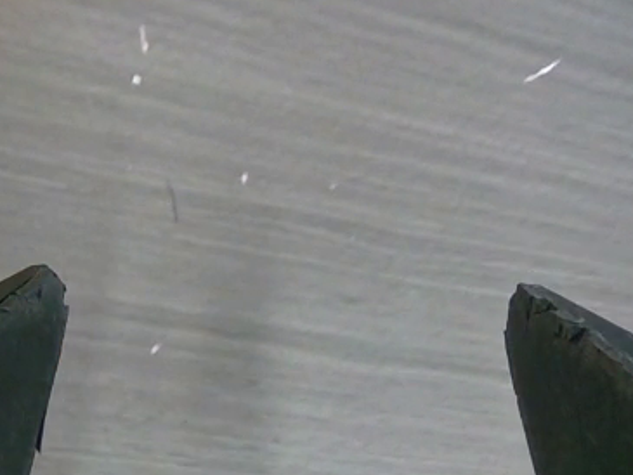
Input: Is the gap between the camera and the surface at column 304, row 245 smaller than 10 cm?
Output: No.
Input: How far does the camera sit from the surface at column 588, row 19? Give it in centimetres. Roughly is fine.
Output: 37
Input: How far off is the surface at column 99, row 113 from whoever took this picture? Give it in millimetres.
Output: 276
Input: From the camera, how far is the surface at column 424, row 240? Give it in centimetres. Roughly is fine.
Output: 31
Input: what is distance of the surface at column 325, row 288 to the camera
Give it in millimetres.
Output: 292
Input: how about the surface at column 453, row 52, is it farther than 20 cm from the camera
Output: Yes.
